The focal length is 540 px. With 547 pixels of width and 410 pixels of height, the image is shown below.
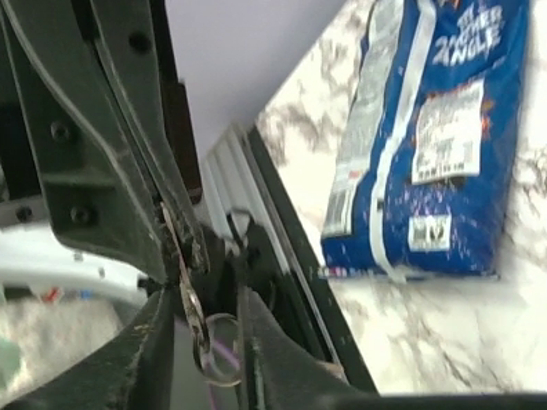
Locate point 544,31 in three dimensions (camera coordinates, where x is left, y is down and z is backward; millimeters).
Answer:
(-210, -135, -442)

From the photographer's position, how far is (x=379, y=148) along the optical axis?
46.8 centimetres

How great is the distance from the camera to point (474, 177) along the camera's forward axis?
0.397 metres

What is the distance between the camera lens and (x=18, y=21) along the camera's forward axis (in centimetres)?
15.8

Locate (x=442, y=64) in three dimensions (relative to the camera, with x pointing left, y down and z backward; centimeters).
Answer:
(-14.5, -12.1, -48.5)

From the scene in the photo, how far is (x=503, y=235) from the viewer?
1.342ft

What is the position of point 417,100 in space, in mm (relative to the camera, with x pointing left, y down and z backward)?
(-123, -90, -481)

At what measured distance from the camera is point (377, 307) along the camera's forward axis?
1.555 ft

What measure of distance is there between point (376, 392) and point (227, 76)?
0.451m

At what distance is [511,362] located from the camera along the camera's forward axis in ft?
1.219

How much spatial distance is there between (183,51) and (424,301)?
17.06 inches

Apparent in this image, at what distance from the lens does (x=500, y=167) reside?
403 mm

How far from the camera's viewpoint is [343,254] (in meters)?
0.471

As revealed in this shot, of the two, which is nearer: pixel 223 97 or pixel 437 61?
pixel 437 61

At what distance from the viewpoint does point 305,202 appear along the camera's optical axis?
598mm

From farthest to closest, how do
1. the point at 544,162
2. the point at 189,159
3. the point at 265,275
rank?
the point at 265,275
the point at 544,162
the point at 189,159

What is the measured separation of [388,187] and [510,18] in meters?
0.167

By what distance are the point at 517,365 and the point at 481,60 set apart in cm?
24.2

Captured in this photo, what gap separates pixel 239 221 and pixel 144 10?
1.679 feet

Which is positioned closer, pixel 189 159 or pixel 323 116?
pixel 189 159

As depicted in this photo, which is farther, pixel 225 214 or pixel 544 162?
pixel 225 214

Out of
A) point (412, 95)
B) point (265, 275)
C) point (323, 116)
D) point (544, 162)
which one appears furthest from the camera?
point (323, 116)

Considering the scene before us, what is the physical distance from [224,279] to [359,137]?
0.187 metres
